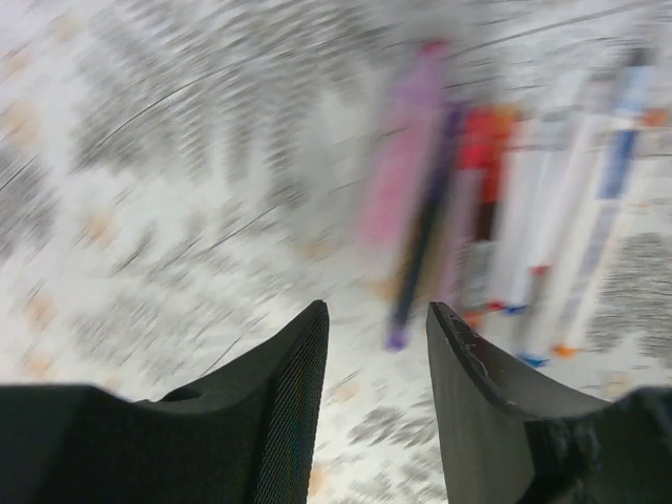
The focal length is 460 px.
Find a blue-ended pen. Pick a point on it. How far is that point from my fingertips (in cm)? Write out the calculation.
Where the fingertips would meet: at (377, 313), depth: about 14.9 cm
Blue-ended pen: at (445, 156), depth: about 19.3 cm
Forward = object depth - fingertip depth = 19.3 - 14.9 = 4.4 cm
Right of the fingertips: about 2.9 cm
Down from the fingertips: about -6.1 cm
Total distance = sqrt(forward^2 + right^2 + down^2) = sqrt(4.4^2 + 2.9^2 + (-6.1)^2) = 8.1 cm
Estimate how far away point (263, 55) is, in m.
0.194
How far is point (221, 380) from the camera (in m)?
0.084
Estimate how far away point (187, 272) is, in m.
0.225
